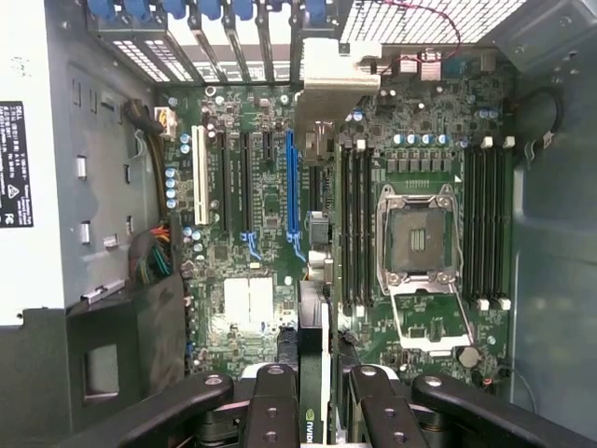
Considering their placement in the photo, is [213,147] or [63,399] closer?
[63,399]

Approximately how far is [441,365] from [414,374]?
2.8 centimetres

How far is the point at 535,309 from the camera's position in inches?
12.46

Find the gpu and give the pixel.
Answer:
(313, 418)

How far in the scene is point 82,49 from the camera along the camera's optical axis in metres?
0.216

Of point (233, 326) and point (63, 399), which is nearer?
point (63, 399)

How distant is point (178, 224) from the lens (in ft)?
1.077

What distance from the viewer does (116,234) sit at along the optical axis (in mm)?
256

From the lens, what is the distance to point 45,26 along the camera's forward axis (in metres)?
0.185

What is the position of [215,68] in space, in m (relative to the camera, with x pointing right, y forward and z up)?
(-0.065, 0.291, 0.127)

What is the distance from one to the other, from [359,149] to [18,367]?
0.914 ft

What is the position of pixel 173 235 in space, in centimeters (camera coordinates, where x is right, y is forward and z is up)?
(-10.7, 31.6, -0.6)

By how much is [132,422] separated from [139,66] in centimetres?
27.3

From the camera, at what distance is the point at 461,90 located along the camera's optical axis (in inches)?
13.17

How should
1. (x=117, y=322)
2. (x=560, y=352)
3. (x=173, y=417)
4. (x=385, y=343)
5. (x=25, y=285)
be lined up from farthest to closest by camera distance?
(x=385, y=343) > (x=560, y=352) > (x=117, y=322) > (x=25, y=285) > (x=173, y=417)

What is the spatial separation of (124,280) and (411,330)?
0.257m

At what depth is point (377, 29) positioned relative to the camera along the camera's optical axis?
26.9cm

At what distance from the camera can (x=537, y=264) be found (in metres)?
0.313
